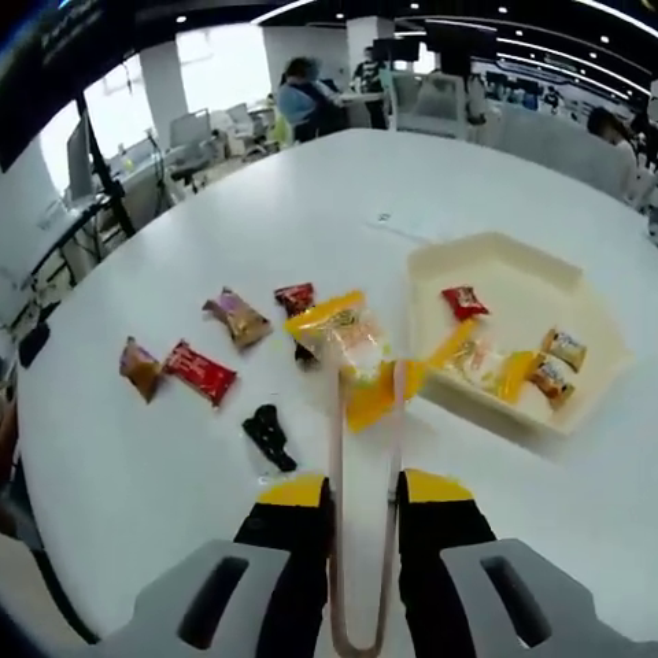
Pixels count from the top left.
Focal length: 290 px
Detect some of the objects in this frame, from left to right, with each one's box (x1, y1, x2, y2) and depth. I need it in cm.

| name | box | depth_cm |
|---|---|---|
| red candy packet | [164, 340, 237, 407] | 20.4 |
| white office chair | [169, 110, 217, 192] | 167.8 |
| purple brown candy packet | [203, 288, 273, 350] | 23.4 |
| white office chair | [226, 103, 269, 162] | 305.5 |
| red candy packet | [274, 282, 314, 318] | 25.2 |
| white office chair | [389, 73, 469, 141] | 123.6 |
| beige tray | [409, 233, 632, 435] | 25.9 |
| red candy packet | [441, 285, 489, 322] | 23.2 |

